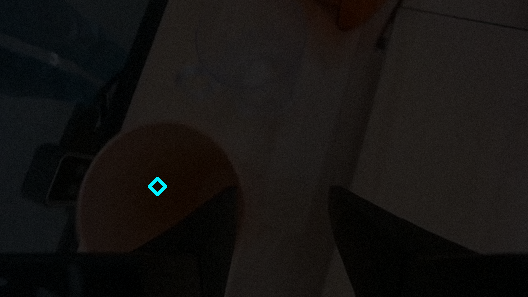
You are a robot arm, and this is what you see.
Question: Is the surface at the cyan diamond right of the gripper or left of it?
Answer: Left.

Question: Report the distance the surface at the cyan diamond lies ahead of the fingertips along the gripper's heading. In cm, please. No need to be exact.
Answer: 5 cm.

